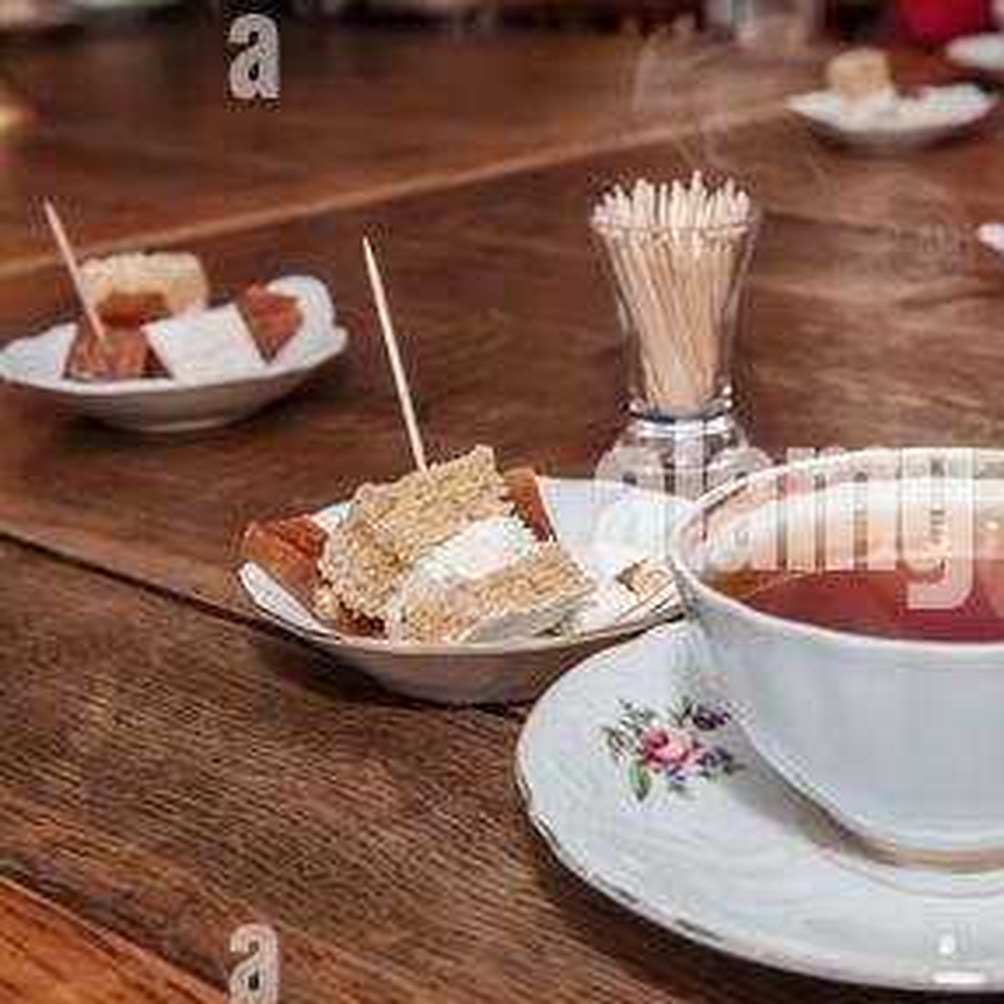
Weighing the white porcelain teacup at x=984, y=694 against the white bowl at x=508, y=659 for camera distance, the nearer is the white porcelain teacup.
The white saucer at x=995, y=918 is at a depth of 0.487 m.
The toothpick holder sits 0.712 m from the camera.
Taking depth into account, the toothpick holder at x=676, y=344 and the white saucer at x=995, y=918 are 0.258 m apart.
